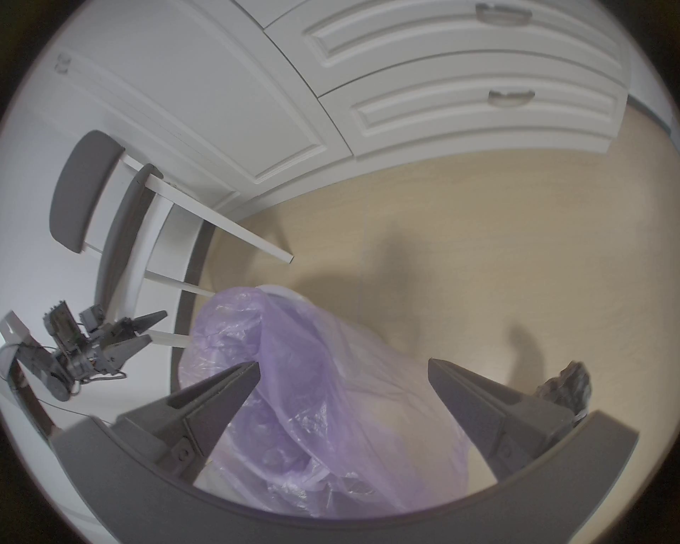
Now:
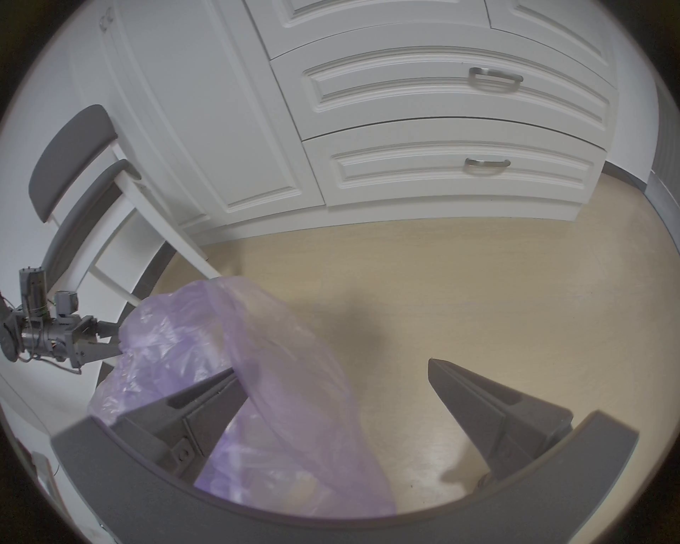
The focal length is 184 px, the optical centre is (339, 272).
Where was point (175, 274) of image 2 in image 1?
[219, 252]
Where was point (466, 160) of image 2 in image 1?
[490, 93]
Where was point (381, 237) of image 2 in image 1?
[414, 177]
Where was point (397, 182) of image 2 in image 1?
[423, 121]
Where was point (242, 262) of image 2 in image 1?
[282, 227]
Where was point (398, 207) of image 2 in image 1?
[427, 145]
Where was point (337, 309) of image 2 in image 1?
[383, 253]
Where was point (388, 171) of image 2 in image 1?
[411, 111]
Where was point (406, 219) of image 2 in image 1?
[436, 157]
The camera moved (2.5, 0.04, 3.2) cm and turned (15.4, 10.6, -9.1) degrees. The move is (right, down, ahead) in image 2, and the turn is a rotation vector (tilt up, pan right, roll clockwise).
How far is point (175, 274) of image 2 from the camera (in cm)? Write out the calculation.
Same point in image 1: (219, 252)
Lens distortion: too large to triangulate
Depth ≈ 70.9 cm
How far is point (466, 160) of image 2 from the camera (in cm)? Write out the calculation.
Same point in image 1: (490, 93)
Lens distortion: too large to triangulate
Depth ≈ 30.6 cm
